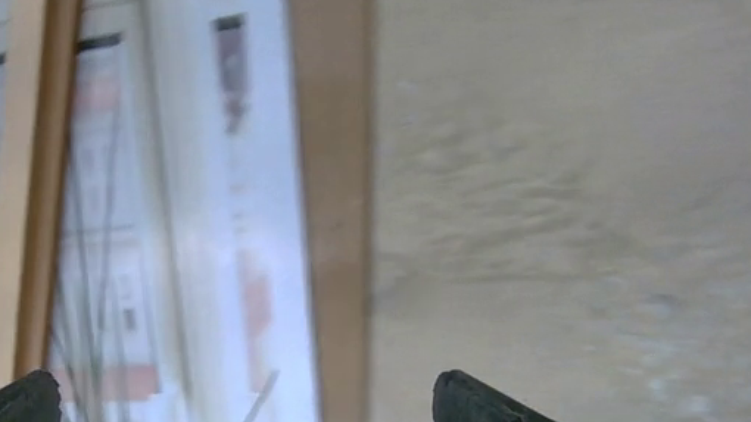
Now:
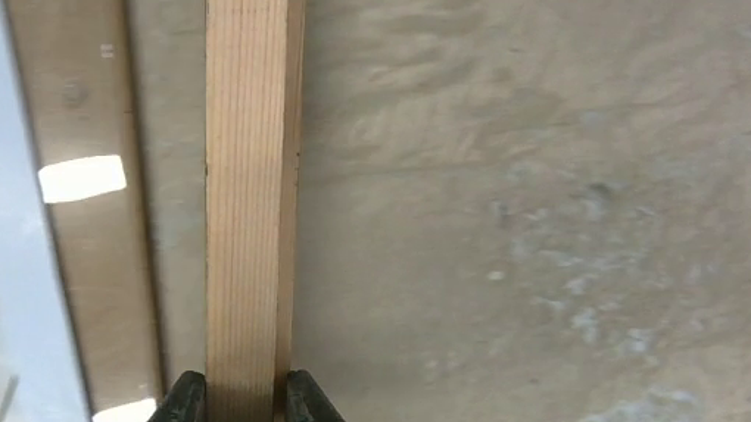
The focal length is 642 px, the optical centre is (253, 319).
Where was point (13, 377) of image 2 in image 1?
[275, 370]
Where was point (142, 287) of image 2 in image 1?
[357, 329]
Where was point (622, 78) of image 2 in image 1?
[679, 227]
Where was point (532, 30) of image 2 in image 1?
[616, 195]
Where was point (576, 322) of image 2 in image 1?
[647, 384]
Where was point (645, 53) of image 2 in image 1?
[696, 213]
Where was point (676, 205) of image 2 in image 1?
[723, 311]
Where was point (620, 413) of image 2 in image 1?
out of view
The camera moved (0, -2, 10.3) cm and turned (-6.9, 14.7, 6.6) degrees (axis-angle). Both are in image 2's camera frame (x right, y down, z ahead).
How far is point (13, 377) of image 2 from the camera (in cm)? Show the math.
Match in image 1: (275, 370)
Lens distortion: small
Corrected for the turn = (275, 370) rotated by (6.9, -14.7, -6.6) degrees = (110, 299)
Disparity in x = 110 - 13 = 97 px
Pixels from centre = 110 - 253 = -143 px
Depth = (focal length * move right - pixels from centre * move ahead) / disparity = (642 * 0 - (-143) * 10.3) / 97 = (0 - (-1472.9)) / 97 = 1472.9 / 97 = 15.2 cm
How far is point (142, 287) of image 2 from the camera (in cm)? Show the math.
Match in image 1: (357, 329)
Lens distortion: small
Corrected for the turn = (357, 329) rotated by (6.9, -14.7, -6.6) degrees = (187, 249)
Disparity in x = 187 - 142 = 45 px
Pixels from centre = 187 - 253 = -66 px
Depth = (focal length * move right - pixels from centre * move ahead) / disparity = (642 * 0 - (-66) * 10.3) / 45 = (0 - (-679.8)) / 45 = 679.8 / 45 = 15.1 cm
